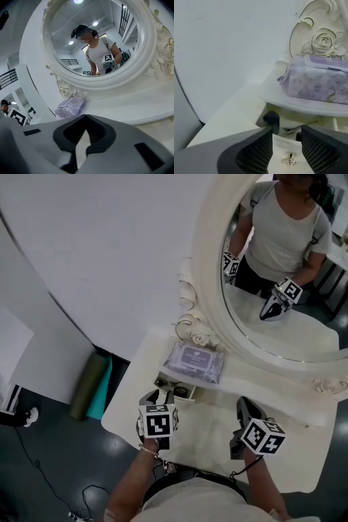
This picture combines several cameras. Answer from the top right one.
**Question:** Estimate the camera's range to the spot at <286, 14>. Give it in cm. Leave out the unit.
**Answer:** 19.3

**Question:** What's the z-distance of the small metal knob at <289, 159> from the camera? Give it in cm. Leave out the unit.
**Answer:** 12.5

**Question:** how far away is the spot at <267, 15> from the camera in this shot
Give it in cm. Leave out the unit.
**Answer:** 21.6

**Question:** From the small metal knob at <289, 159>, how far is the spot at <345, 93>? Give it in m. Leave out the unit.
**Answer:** 0.146

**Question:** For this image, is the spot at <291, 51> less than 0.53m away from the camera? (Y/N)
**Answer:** Y

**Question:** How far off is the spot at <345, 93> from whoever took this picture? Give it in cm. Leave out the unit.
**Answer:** 12.1

